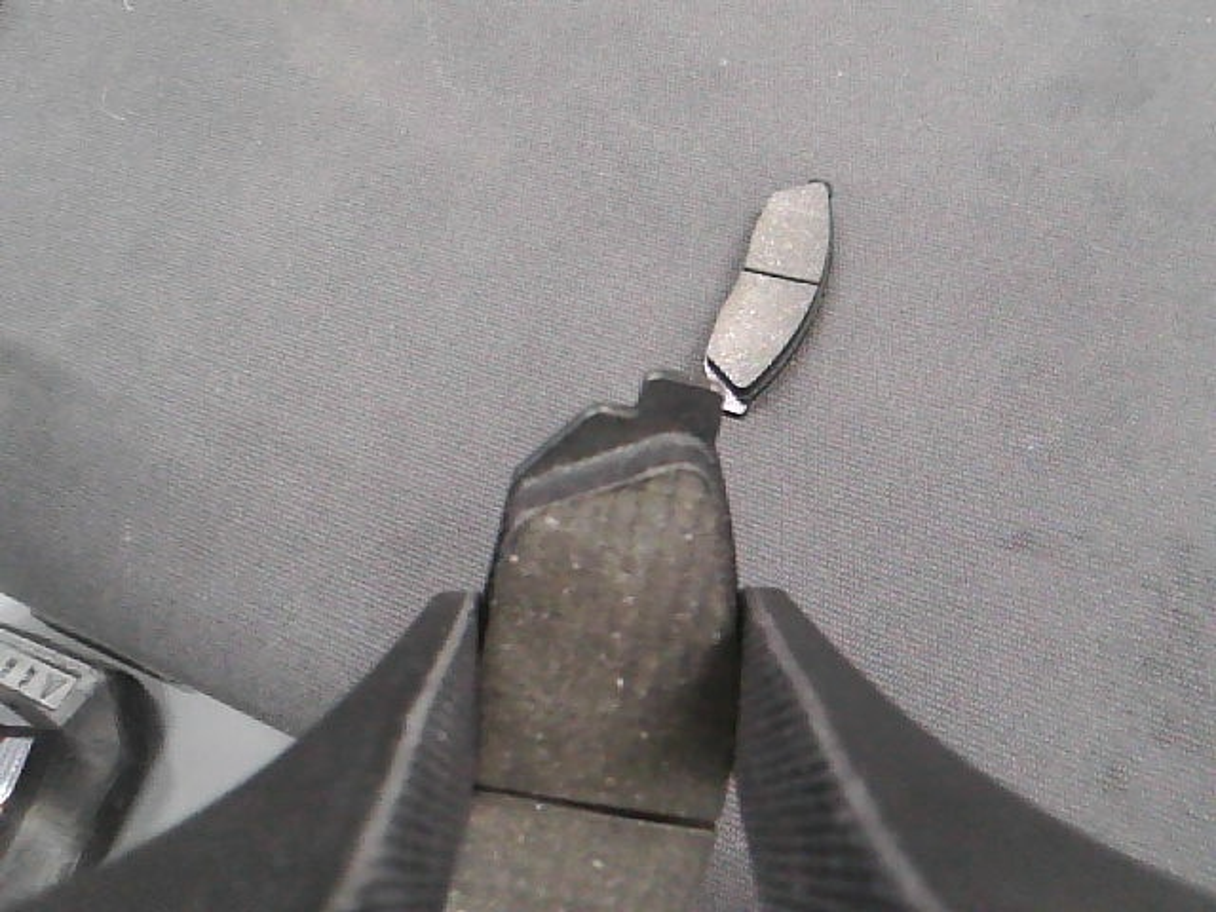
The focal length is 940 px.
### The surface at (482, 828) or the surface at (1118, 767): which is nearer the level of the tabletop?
Of the surface at (482, 828) and the surface at (1118, 767), the surface at (1118, 767) is lower.

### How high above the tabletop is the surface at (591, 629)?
Relative to the tabletop, the height of the surface at (591, 629) is 24.8 cm.

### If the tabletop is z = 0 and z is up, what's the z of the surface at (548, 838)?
Relative to the tabletop, the height of the surface at (548, 838) is 23.9 cm.

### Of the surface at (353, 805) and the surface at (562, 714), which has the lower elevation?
Of the surface at (353, 805) and the surface at (562, 714), the surface at (562, 714) is lower.

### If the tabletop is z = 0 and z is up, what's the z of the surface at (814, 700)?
Relative to the tabletop, the height of the surface at (814, 700) is 26.8 cm.

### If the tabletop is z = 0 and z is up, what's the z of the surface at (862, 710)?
The surface at (862, 710) is 26.9 cm above the tabletop.

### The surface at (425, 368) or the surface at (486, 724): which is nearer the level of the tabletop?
Of the surface at (425, 368) and the surface at (486, 724), the surface at (425, 368) is lower.

